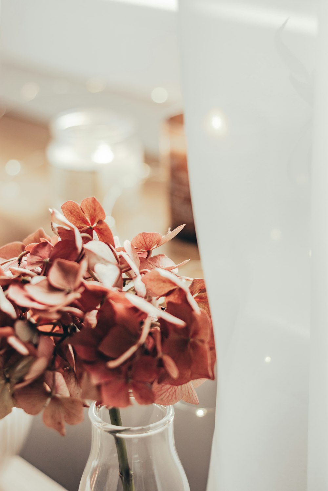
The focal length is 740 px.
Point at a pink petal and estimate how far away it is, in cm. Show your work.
Pixel: (153, 310)
Edge pixels: (126, 295), (184, 326)
Span in the image = √((184 − 126)² + (326 − 295)²) = 66 px
Real span ≈ 3.4 cm
Depth = focal length × real span ÷ span in the image = 740 × 3.4 ÷ 66 = 38.1 cm
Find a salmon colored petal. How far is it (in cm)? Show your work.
Pixel: (174, 393)
Edge pixels: (153, 391), (196, 395)
Span in the image = √((196 − 153)² + (395 − 391)²) = 43 px
Real span ≈ 2.4 cm
Depth = focal length × real span ÷ span in the image = 740 × 2.4 ÷ 43 = 41.3 cm
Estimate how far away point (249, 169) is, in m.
0.41
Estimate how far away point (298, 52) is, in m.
0.40
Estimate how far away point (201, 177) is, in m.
0.42
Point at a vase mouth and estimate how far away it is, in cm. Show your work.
Pixel: (132, 429)
Edge pixels: (91, 421), (172, 420)
Span in the image = √((172 − 91)² + (421 − 420)²) = 81 px
Real span ≈ 4.6 cm
Depth = focal length × real span ÷ span in the image = 740 × 4.6 ÷ 81 = 42.0 cm
